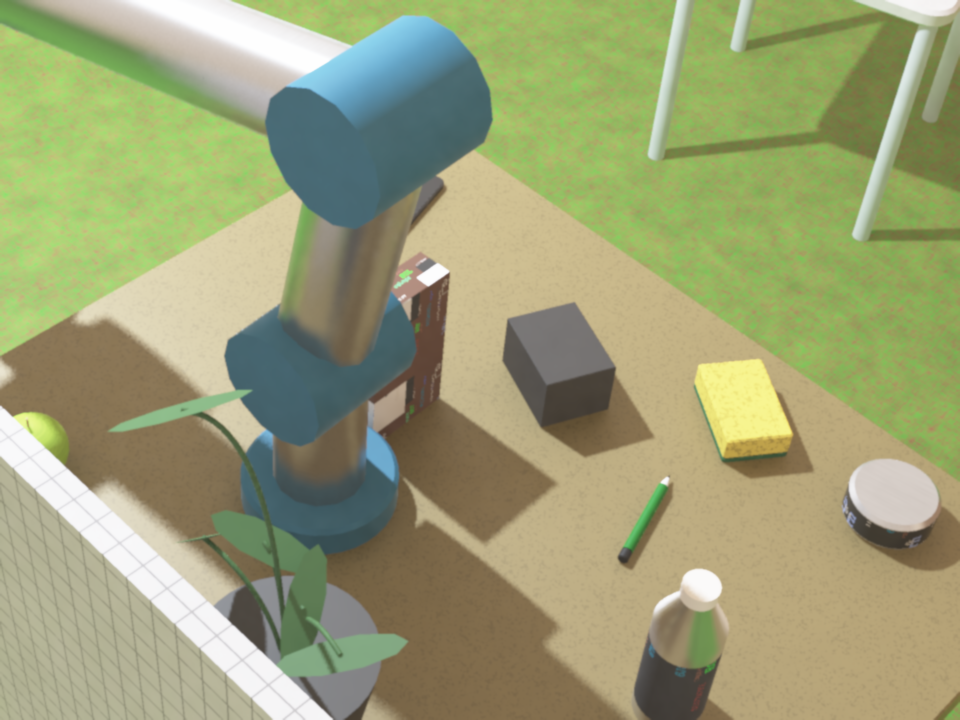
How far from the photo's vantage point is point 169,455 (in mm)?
1541

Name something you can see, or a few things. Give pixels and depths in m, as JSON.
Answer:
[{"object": "sponge", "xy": [742, 411], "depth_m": 1.590}, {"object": "box", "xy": [558, 364], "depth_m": 1.574}]

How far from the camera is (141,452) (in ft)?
5.06

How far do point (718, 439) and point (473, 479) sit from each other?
0.782 feet

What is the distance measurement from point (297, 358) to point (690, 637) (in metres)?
0.37

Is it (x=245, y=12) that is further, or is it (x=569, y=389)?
(x=569, y=389)

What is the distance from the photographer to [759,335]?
263.4cm

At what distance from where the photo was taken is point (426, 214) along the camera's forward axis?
5.896 ft

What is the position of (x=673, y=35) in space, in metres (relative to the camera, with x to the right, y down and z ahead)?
(0.316, -0.529, 2.730)

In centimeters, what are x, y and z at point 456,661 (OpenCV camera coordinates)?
(-2.0, 25.4, 141.1)

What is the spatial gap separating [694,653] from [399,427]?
413mm

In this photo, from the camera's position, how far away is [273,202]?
5.879 ft

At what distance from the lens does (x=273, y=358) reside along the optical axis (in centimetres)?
132.5

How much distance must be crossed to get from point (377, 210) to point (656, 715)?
501 mm

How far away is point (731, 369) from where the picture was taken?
64.05 inches

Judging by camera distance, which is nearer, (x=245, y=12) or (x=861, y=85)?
(x=245, y=12)

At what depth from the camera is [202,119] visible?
2897 mm
